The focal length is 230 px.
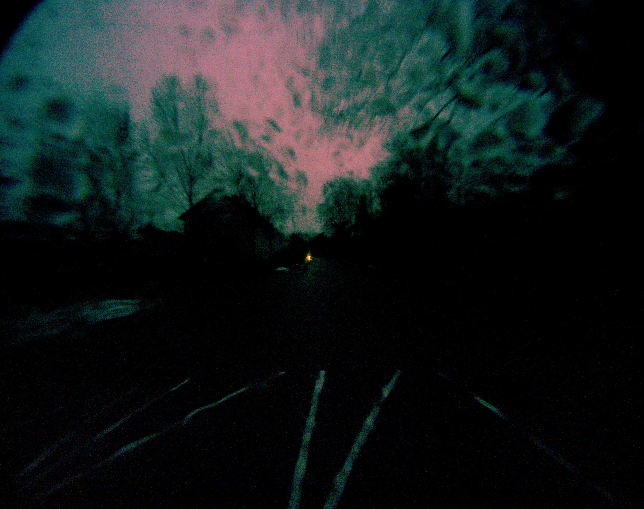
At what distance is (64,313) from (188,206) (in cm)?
1943

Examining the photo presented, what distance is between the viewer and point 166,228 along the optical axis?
20.8 m

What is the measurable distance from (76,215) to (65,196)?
3.06 m

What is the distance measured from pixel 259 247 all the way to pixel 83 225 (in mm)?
16638

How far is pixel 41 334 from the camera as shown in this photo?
480 cm

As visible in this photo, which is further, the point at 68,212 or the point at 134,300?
the point at 68,212

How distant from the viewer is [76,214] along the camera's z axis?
21273 millimetres

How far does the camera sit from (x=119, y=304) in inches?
324

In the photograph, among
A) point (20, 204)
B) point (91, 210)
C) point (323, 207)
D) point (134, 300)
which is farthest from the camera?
point (323, 207)

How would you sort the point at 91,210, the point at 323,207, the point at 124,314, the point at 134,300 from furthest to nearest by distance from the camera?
the point at 323,207 > the point at 91,210 > the point at 134,300 > the point at 124,314

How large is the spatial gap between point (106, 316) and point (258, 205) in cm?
1348

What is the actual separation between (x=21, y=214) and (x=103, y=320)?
22243 millimetres

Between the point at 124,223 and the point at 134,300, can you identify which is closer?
the point at 134,300

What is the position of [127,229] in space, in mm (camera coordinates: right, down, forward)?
(-18614, -2656, 21520)

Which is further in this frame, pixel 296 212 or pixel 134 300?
pixel 296 212

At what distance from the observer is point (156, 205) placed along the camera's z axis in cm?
2190

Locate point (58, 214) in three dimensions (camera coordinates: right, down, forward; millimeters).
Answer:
(-24938, -4012, 21306)

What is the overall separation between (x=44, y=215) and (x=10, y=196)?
2.24 meters

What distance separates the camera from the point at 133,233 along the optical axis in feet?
65.2

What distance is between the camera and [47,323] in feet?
19.1

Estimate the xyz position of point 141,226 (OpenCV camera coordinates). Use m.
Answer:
(-18.18, -3.10, 22.67)

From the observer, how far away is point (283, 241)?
4247cm

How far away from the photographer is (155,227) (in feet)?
75.2
